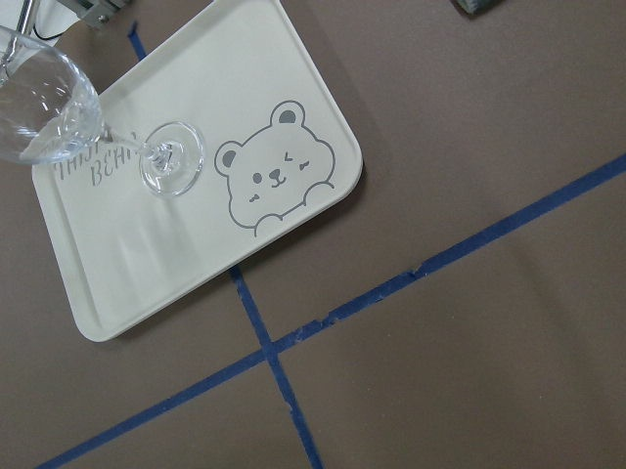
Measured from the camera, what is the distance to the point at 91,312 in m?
0.43

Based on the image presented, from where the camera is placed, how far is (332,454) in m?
0.33

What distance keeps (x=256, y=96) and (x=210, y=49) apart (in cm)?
7.2

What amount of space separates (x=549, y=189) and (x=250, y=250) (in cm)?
22.1

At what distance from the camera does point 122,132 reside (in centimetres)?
44.4

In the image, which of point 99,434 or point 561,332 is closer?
point 561,332

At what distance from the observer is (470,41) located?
1.081ft

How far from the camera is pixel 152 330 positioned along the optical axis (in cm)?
40.5

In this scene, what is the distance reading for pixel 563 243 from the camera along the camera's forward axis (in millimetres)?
292

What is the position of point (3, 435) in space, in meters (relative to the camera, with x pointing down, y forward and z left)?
(0.207, 0.459, 0.318)

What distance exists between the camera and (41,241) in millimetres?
470

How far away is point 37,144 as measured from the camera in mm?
297

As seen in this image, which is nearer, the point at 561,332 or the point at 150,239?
the point at 561,332

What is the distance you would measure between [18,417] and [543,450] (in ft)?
1.56

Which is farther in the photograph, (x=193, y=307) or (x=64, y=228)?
(x=64, y=228)

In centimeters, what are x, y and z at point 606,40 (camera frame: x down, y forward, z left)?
(-12.7, 29.7, -19.3)

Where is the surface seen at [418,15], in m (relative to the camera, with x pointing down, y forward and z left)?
(-0.167, 0.347, -0.080)

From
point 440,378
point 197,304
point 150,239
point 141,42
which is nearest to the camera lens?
point 440,378

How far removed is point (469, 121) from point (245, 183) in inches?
7.22

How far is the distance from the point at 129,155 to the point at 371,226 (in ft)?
0.82

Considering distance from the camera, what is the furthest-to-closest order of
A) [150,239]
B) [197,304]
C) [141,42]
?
1. [141,42]
2. [150,239]
3. [197,304]

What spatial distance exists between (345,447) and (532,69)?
0.30m

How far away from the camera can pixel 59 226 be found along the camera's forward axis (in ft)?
1.50
